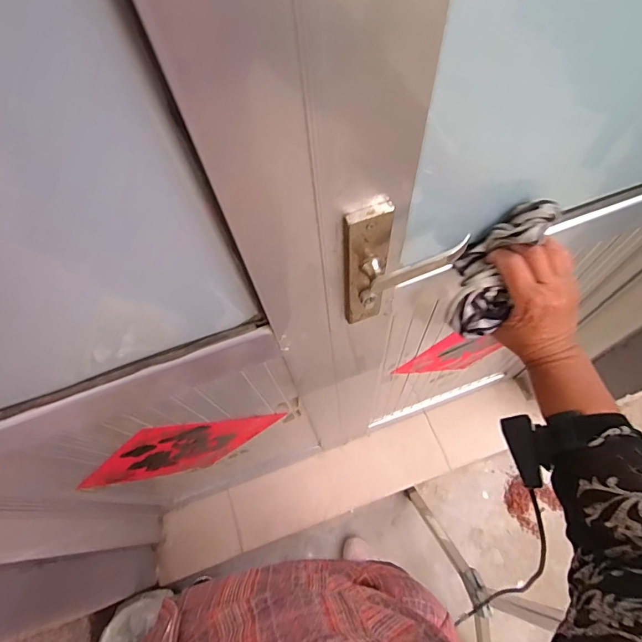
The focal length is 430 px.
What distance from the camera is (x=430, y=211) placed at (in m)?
1.007

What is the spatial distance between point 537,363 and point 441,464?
841 mm

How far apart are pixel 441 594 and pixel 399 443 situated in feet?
1.250

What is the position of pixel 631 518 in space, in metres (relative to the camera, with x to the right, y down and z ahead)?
(0.229, 0.146, 0.322)

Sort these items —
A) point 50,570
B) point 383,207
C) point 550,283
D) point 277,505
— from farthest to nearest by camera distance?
1. point 277,505
2. point 50,570
3. point 550,283
4. point 383,207

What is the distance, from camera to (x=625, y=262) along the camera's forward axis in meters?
0.674

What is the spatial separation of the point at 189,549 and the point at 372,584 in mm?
847

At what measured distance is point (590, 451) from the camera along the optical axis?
364 mm

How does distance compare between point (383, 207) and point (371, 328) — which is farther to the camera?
point (371, 328)

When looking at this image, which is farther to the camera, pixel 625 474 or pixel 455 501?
pixel 455 501

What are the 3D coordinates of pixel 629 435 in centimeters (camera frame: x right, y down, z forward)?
(25.5, 9.4, 35.9)

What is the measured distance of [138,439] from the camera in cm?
58.7

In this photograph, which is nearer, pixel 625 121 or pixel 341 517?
pixel 625 121

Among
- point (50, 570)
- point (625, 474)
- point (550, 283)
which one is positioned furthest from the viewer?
point (50, 570)

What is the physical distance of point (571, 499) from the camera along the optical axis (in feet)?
1.198

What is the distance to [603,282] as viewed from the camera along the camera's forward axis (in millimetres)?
723

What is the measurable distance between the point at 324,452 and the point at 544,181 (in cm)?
82.6

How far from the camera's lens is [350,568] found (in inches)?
18.22

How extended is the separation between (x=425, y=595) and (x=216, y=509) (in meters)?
0.849

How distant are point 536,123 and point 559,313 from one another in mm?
603

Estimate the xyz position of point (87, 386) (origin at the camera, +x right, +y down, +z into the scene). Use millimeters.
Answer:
(-224, 63, 416)

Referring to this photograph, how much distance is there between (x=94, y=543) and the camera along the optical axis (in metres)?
1.057

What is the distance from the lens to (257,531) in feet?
3.684
